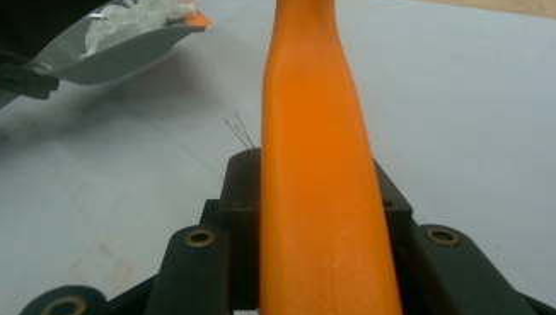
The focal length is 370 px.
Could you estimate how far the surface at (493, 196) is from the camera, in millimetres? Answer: 216mm
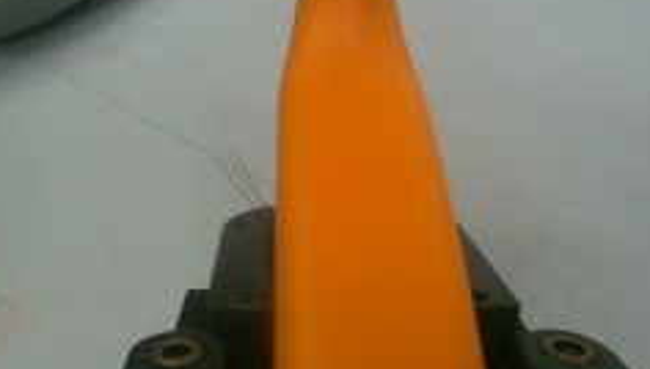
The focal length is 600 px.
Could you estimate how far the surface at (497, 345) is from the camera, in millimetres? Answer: 81mm
